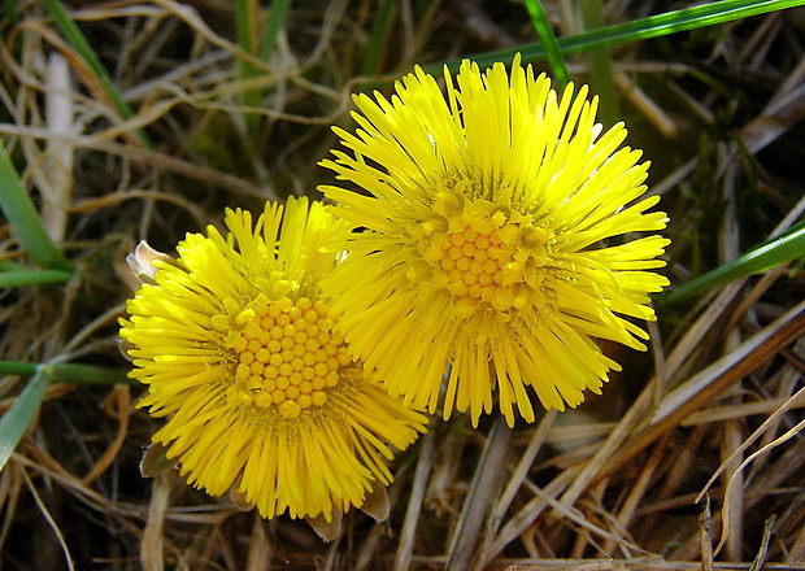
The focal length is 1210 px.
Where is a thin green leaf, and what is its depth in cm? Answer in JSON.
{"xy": [744, 265], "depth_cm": 10.0}
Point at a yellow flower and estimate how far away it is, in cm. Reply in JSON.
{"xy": [492, 242], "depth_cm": 9.2}
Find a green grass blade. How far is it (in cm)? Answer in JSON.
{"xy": [87, 374], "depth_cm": 11.3}
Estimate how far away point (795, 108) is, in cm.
11.8
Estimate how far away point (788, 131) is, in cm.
12.1
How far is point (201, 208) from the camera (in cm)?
12.9
